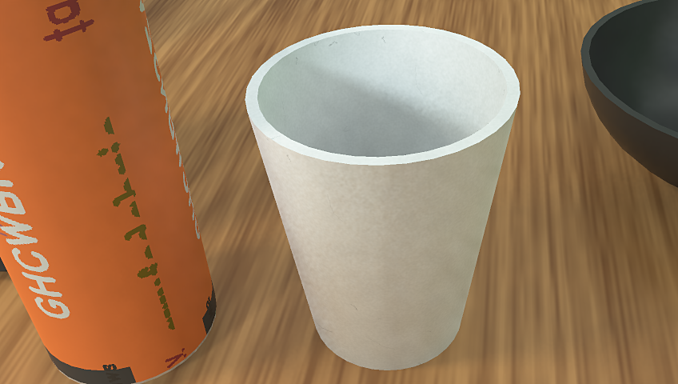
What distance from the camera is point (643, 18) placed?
0.30 metres

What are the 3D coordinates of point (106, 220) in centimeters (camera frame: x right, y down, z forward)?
(-5.6, 0.7, 17.0)

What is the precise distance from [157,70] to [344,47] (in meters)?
0.06

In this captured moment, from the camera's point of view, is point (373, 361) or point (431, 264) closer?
point (431, 264)

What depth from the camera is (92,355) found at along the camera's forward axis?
19.6 centimetres

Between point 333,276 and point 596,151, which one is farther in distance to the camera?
point 596,151

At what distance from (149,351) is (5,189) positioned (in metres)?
0.07

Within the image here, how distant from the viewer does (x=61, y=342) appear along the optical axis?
0.20m

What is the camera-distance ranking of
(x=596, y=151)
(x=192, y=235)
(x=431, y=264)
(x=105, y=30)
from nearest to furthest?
(x=105, y=30) < (x=431, y=264) < (x=192, y=235) < (x=596, y=151)

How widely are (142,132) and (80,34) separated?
30mm

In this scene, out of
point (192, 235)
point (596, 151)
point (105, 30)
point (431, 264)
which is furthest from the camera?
point (596, 151)

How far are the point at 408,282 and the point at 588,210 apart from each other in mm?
110

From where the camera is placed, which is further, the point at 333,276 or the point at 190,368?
the point at 190,368

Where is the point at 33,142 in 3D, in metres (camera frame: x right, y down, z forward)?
(-0.066, -0.011, 0.152)

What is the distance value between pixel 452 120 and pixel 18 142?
0.375 feet

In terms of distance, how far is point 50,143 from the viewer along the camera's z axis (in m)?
0.15

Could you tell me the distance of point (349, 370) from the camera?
0.687 ft

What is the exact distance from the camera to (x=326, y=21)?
39.8 centimetres

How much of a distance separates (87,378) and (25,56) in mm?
102

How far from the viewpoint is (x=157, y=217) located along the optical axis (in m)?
0.18

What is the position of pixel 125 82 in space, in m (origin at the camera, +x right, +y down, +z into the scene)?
(-0.048, -0.024, 0.158)

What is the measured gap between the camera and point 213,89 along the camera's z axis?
346 millimetres

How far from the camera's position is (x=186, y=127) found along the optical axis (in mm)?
320
